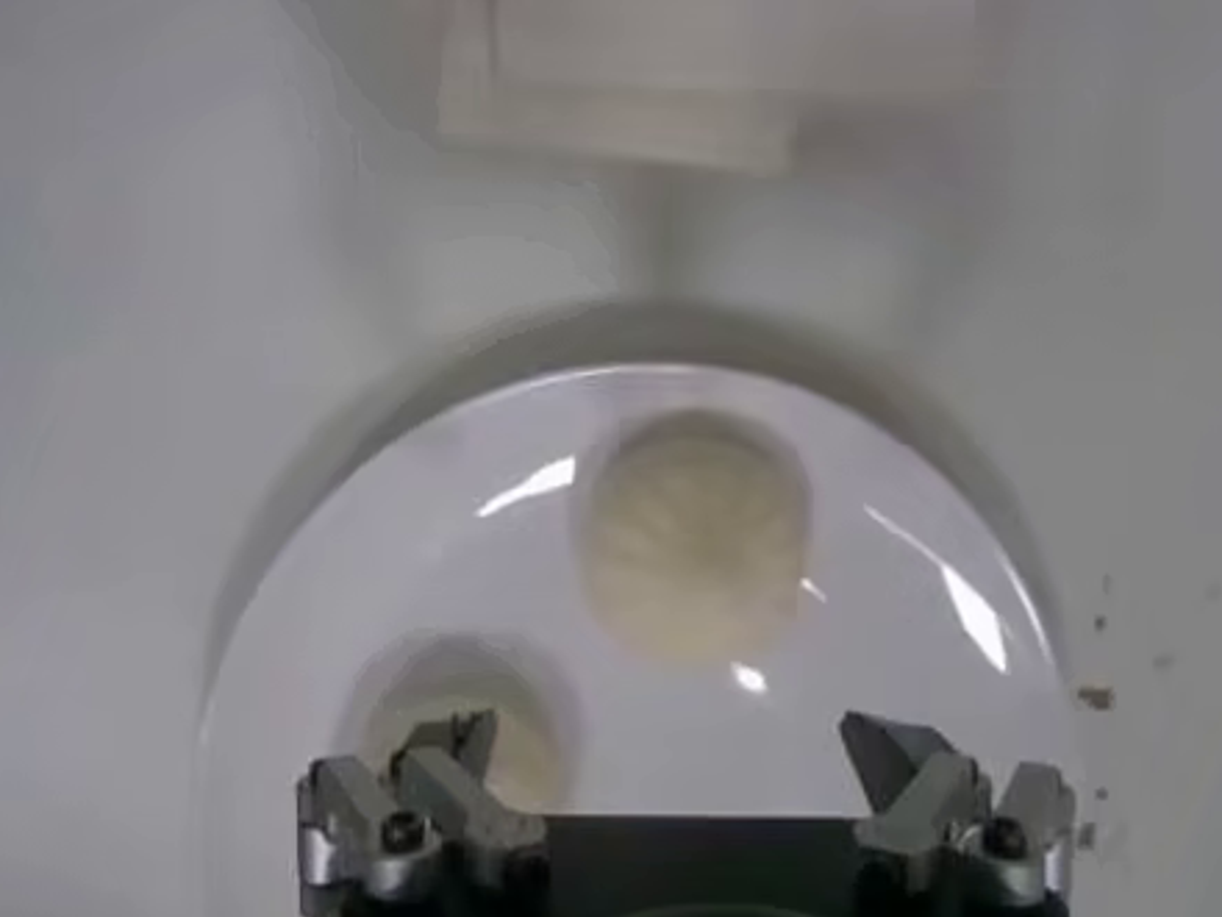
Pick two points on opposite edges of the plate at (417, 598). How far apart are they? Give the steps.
True size ≈ 28.3 cm
Edges: (200, 766), (987, 530)
Size in the image = √((987 - 200)² + (766 - 530)²) = 822 px
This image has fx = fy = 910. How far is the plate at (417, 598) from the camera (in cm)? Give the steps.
Distance from the camera = focal length × true size / size in the image = 910 × 28.3 / 822 = 31.3 cm
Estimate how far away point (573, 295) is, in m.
0.329
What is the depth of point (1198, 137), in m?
0.346
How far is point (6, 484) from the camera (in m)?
0.316
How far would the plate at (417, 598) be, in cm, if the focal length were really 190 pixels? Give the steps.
Distance from the camera = focal length × true size / size in the image = 190 × 28.3 / 822 = 6.5 cm
